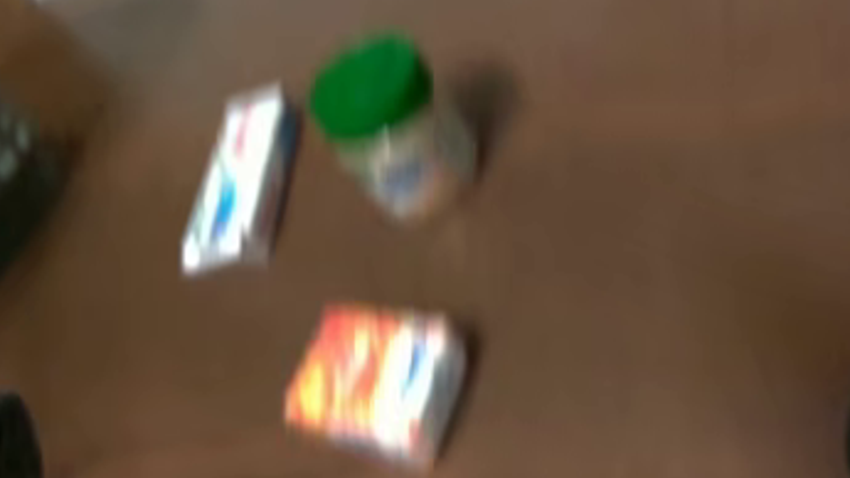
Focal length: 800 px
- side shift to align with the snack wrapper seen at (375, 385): 2.4 cm to the left
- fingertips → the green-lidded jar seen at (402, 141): 31.1 cm
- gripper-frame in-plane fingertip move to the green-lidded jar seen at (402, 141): 1.4 cm to the left, then 9.2 cm down
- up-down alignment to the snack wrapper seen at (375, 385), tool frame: 17.4 cm down
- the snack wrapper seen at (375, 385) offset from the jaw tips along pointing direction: 21.0 cm
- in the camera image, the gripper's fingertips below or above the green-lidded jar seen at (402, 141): below
